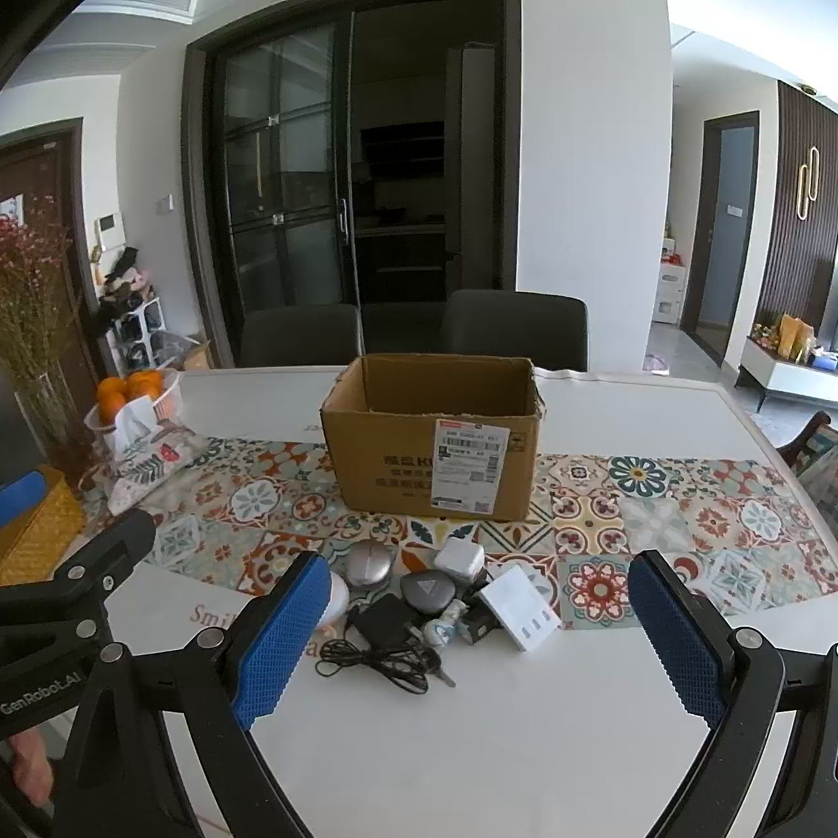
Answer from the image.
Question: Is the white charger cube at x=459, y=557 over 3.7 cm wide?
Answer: Yes.

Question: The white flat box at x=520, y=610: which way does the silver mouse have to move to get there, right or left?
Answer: Right.

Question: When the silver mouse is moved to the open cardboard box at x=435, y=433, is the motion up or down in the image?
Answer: Up.

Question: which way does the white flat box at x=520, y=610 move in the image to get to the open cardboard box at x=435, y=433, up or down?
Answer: Up.

